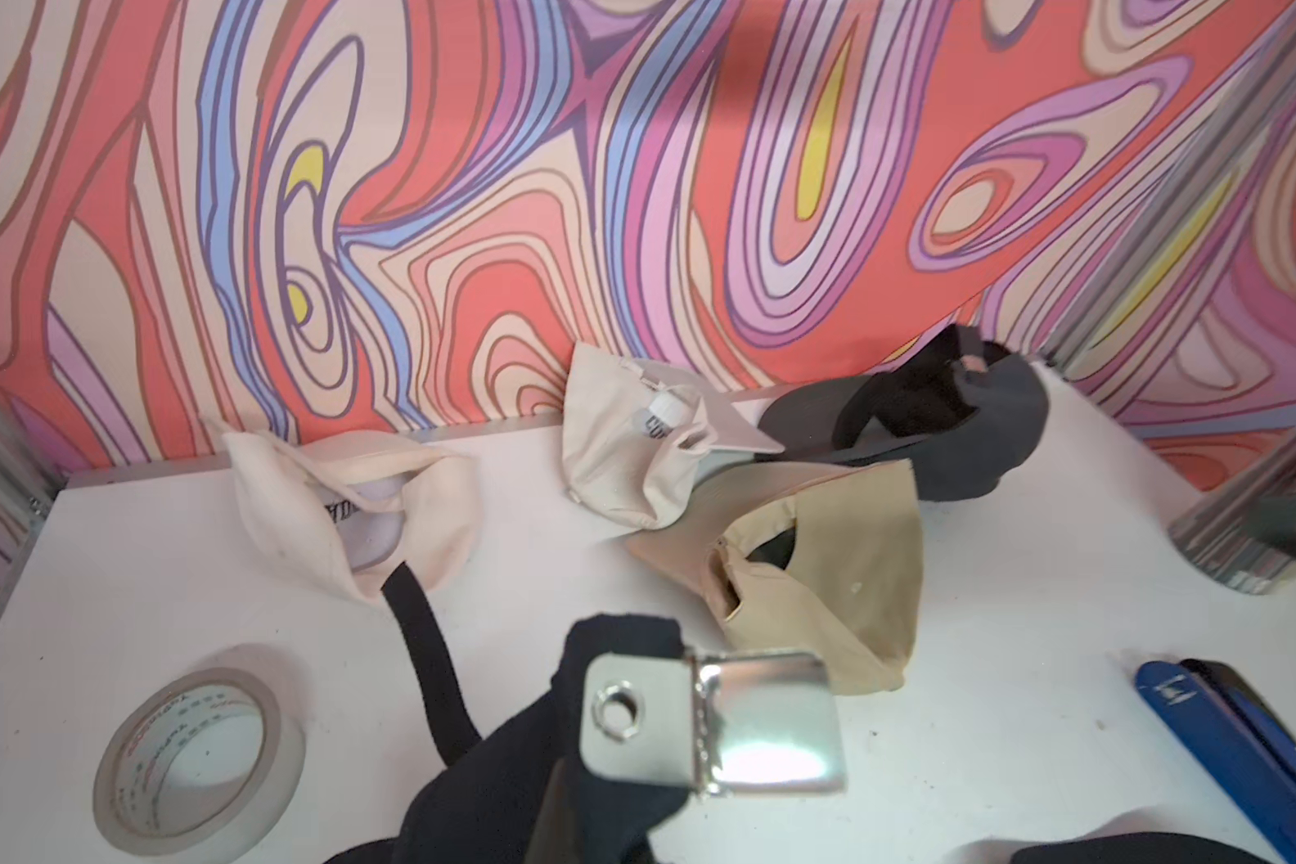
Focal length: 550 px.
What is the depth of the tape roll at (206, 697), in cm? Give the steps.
Physical span ≈ 10.4 cm
Edges: (134, 711), (261, 838)
Span in pixels = sqrt((261 - 134)^2 + (838 - 711)^2) = 180 px
Distance from the camera = focal length * physical span / span in pixels = 550 * 10.4 / 180 = 31.8 cm
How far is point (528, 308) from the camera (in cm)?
53.5
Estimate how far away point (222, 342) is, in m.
0.48
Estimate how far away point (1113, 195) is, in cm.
61.9
